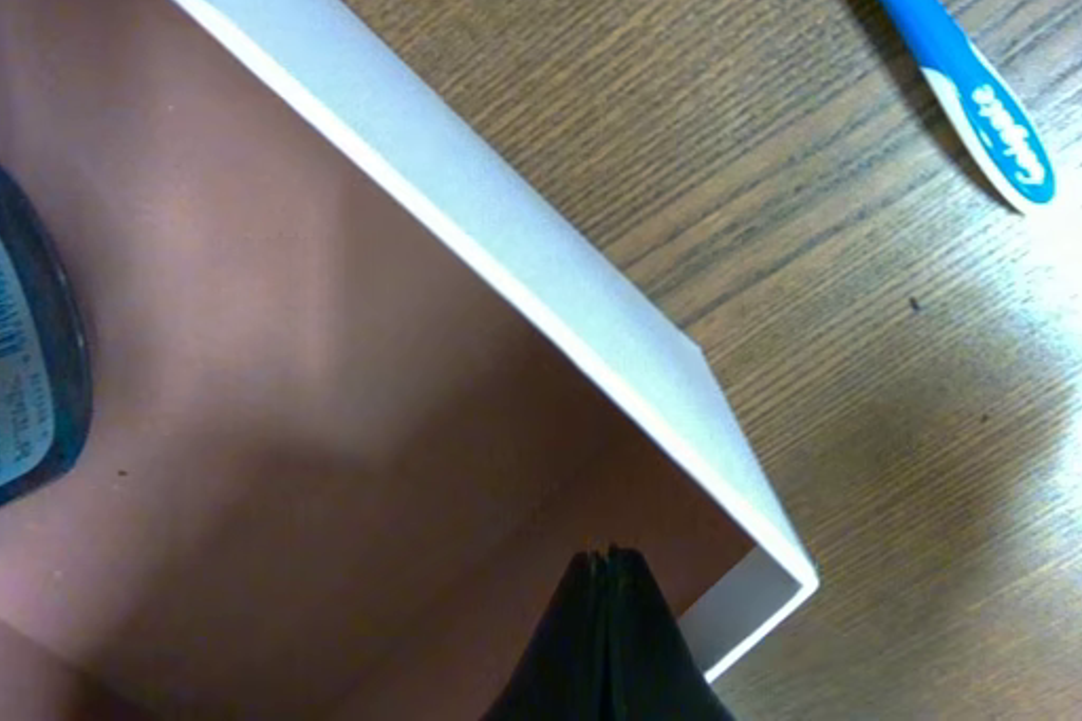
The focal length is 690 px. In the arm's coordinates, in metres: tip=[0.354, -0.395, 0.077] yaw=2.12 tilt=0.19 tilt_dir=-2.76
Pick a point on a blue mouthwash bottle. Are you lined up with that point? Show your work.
Blue mouthwash bottle: pixel (13, 379)
Spot straight below the gripper: (602, 388)
Offset right in the picture: about -0.126 m
Offset up in the picture: about 0.010 m
Picture right, in the arm's axes = (cos(yaw), sin(yaw)) = (cos(2.12), sin(2.12)) = (-0.522, 0.853)
Picture up, in the arm's axes = (-sin(yaw), cos(yaw)) = (-0.853, -0.522)
Move = offset right * picture right + offset up * picture up = -0.126 * (-0.522, 0.853) + 0.010 * (-0.853, -0.522) = (0.057, -0.113) m
New position = tip + move = (0.354, -0.395) + (0.057, -0.113) = (0.411, -0.508) m
Length of the move = sqrt(0.057^2 + (-0.113)^2) = 0.127 m
Lined up (within 0.02 m)? 0.127 >= 0.02, so no
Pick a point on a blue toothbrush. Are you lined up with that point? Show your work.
Blue toothbrush: pixel (985, 111)
Spot straight below the gripper: (602, 388)
Offset right in the picture: about 0.082 m
Offset up in the picture: about 0.067 m
Picture right, in the arm's axes = (cos(yaw), sin(yaw)) = (cos(2.12), sin(2.12)) = (-0.522, 0.853)
Picture up, in the arm's axes = (-sin(yaw), cos(yaw)) = (-0.853, -0.522)
Move = offset right * picture right + offset up * picture up = 0.082 * (-0.522, 0.853) + 0.067 * (-0.853, -0.522) = (-0.100, 0.035) m
New position = tip + move = (0.354, -0.395) + (-0.100, 0.035) = (0.254, -0.360) m
Length of the move = sqrt((-0.100)^2 + 0.035^2) = 0.106 m
Lined up (within 0.02 m)? 0.106 >= 0.02, so no
